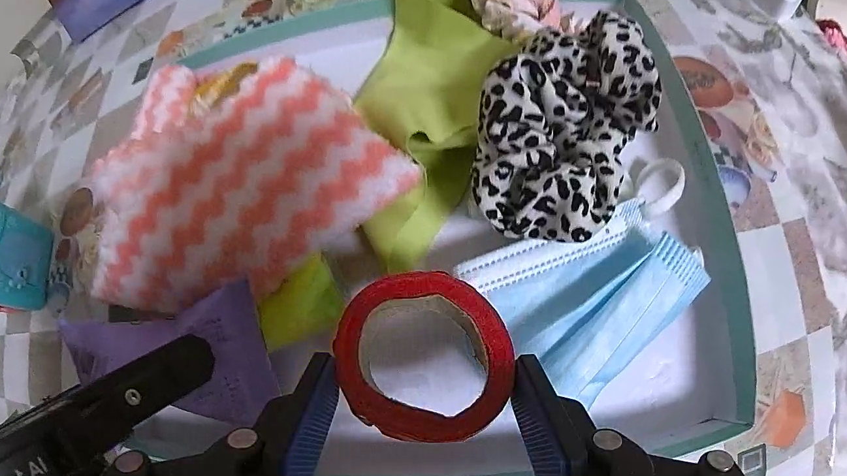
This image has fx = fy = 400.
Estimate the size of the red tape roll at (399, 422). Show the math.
Actual size ≈ 5.4 cm
Opposite edges: (335, 357), (514, 357)
Size in the image = 514 − 335 = 179 px
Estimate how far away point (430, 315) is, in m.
0.166
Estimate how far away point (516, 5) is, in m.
0.161
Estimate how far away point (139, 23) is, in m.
0.288
